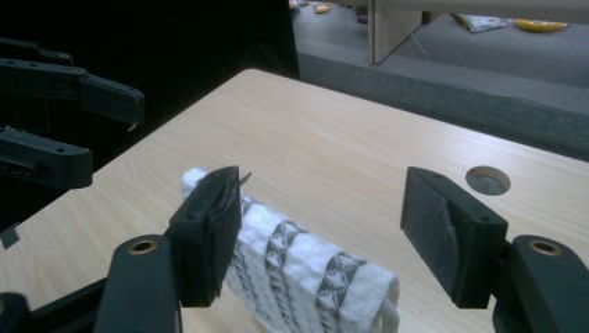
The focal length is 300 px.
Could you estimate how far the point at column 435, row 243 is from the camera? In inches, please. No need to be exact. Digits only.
3
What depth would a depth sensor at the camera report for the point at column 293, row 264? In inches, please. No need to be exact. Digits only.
6
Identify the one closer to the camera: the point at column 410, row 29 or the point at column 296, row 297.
point at column 296, row 297
